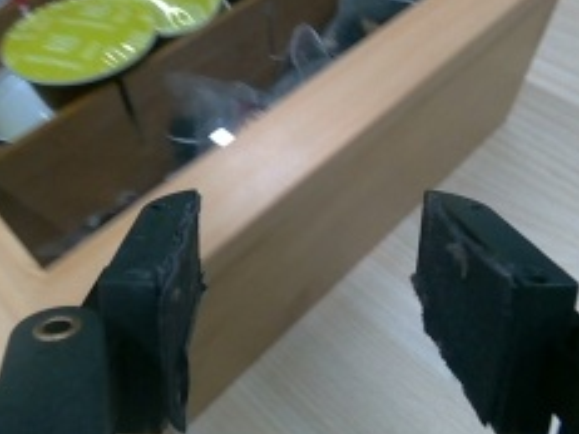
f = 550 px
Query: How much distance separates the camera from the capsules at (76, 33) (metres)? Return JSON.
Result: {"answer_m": 0.182}
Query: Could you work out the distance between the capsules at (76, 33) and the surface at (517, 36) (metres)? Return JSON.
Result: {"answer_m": 0.159}
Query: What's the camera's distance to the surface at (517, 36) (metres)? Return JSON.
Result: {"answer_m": 0.202}
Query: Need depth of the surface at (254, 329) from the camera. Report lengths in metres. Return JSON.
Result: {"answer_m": 0.180}
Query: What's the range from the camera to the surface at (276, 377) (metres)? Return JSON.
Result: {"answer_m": 0.198}
